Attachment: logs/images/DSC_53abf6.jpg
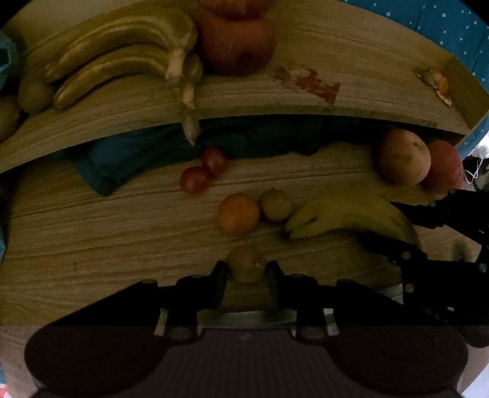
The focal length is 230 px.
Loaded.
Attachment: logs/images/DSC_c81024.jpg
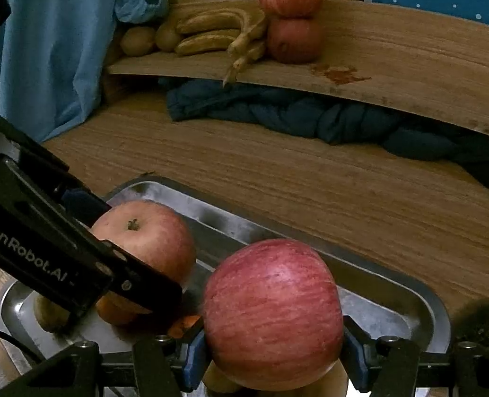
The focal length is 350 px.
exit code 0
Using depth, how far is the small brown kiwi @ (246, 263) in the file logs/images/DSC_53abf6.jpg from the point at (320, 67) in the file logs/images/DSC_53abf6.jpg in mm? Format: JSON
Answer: {"answer_mm": 199}
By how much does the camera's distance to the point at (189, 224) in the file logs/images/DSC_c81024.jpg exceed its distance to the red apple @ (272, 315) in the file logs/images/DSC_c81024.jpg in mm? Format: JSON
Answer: {"answer_mm": 189}
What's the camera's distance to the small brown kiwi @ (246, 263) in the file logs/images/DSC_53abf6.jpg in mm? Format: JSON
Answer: {"answer_mm": 145}
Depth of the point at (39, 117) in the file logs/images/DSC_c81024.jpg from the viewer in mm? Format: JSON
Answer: {"answer_mm": 472}
